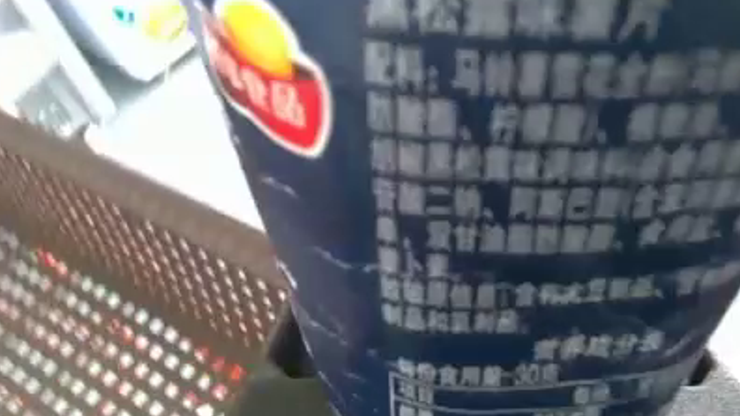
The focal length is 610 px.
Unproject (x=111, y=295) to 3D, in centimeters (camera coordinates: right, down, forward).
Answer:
(-14.2, 4.9, 34.7)

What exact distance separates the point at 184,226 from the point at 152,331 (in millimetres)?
86

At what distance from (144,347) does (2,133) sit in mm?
133

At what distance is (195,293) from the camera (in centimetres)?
30.0

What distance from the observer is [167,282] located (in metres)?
0.31

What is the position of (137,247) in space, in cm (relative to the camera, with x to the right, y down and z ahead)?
(-11.2, 1.9, 30.5)

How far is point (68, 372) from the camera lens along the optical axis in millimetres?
324

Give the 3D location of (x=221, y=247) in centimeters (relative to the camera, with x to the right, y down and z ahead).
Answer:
(-6.3, 1.7, 26.8)

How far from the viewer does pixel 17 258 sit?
0.37 metres

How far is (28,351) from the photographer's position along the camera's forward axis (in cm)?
33.6

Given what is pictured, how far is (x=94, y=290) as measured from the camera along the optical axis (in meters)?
0.35

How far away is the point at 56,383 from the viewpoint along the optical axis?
0.32m

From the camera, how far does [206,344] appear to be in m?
0.32

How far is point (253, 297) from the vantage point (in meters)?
0.27
